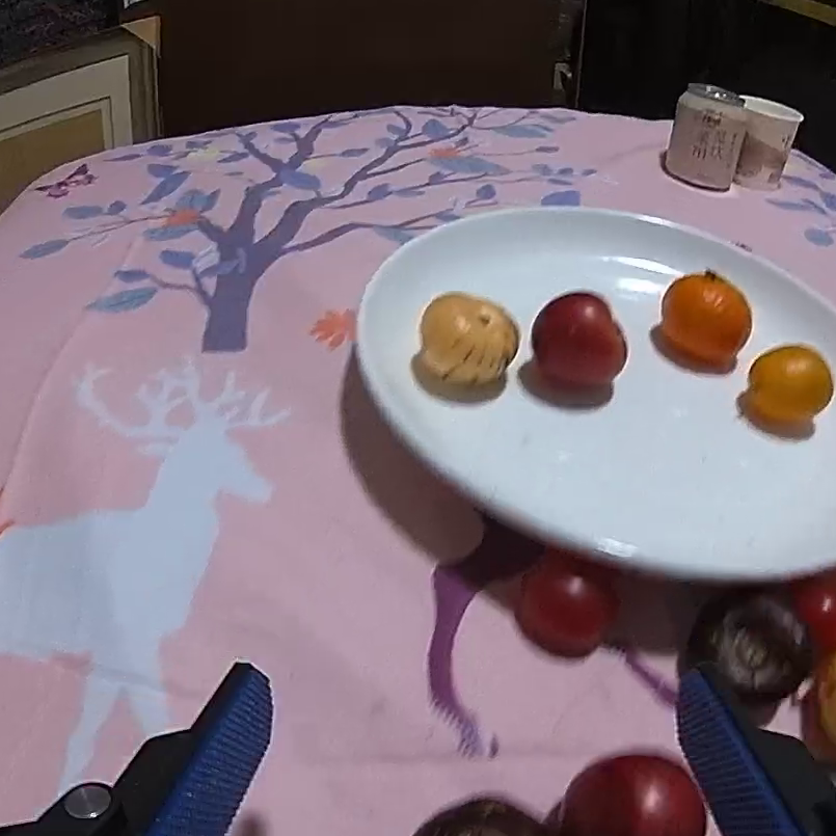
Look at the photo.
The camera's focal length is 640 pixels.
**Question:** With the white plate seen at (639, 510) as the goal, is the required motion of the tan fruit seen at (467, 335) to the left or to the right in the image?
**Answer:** Right.

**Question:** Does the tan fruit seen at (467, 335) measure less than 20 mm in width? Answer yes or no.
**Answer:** No.

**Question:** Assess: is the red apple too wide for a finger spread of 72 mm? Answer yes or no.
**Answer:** No.

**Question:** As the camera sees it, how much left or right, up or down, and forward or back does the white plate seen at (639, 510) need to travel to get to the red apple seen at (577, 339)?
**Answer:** Left 20 mm, up 67 mm, forward 10 mm.

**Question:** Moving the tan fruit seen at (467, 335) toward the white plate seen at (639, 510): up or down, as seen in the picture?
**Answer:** Down.

